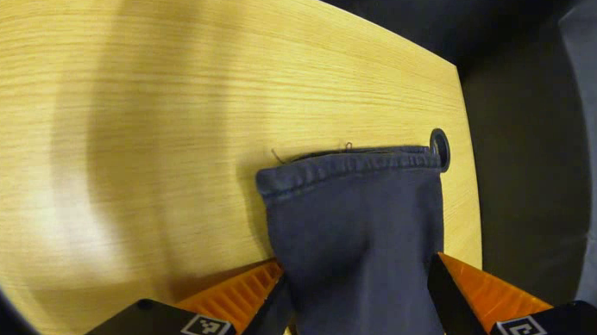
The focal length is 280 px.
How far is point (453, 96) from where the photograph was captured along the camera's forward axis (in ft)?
1.057

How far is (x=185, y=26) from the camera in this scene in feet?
0.398

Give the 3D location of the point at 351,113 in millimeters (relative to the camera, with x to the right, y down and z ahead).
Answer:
(38, -45, 194)

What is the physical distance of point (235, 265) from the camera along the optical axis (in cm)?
13.3

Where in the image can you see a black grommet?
[439,147]

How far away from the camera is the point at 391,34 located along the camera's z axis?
0.239 meters

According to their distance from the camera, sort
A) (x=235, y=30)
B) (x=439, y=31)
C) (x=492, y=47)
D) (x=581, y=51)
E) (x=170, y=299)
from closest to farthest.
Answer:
(x=170, y=299) < (x=235, y=30) < (x=581, y=51) < (x=492, y=47) < (x=439, y=31)

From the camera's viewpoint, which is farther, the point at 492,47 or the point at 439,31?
the point at 439,31

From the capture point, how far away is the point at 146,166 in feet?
0.367

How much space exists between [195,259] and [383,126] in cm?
17.7

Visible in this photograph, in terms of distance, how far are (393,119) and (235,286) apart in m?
0.193

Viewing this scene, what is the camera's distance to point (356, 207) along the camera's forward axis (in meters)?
0.169

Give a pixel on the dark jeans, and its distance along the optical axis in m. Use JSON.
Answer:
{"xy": [355, 239], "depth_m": 0.165}

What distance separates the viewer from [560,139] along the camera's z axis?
219 millimetres

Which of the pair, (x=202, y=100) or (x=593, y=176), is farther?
(x=593, y=176)

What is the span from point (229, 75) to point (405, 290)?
0.212 metres

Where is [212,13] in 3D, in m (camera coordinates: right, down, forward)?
(-0.056, -0.096, 0.131)

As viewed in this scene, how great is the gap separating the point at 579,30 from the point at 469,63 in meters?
0.186

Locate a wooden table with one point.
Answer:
(122, 120)

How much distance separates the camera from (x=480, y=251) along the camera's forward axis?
348 millimetres
